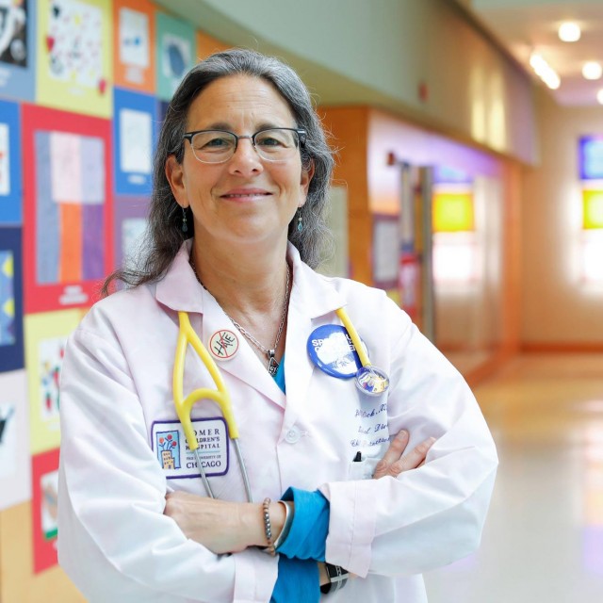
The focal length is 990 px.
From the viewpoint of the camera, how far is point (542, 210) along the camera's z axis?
17594 millimetres

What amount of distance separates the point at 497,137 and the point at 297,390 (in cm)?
1175

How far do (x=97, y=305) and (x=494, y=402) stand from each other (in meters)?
10.4

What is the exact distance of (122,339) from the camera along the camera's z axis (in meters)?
1.89

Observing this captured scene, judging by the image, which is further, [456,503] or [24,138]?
[24,138]

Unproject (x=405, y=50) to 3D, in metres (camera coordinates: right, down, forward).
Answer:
(0.89, -2.15, 8.43)

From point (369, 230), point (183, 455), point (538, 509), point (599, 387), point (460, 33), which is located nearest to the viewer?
point (183, 455)

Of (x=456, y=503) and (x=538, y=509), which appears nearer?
(x=456, y=503)

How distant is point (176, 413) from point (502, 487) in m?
6.16

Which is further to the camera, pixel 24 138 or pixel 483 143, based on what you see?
pixel 483 143

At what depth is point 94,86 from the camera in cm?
434

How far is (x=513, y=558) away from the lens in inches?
230

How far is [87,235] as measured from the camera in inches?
171

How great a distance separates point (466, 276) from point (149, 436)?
11.4 metres

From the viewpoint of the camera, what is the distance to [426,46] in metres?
9.20

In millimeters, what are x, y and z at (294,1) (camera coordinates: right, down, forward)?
(-41, -1761, 5789)

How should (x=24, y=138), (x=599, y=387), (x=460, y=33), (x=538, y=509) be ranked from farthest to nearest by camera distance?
1. (x=599, y=387)
2. (x=460, y=33)
3. (x=538, y=509)
4. (x=24, y=138)

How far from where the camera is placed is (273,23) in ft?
17.9

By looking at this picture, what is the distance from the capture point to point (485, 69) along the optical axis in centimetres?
1220

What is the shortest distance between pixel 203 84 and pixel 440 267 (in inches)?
409

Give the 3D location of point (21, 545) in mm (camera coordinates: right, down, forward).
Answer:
(-1128, 984, 3971)

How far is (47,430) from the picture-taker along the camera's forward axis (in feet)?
13.5

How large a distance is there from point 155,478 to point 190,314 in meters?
0.36
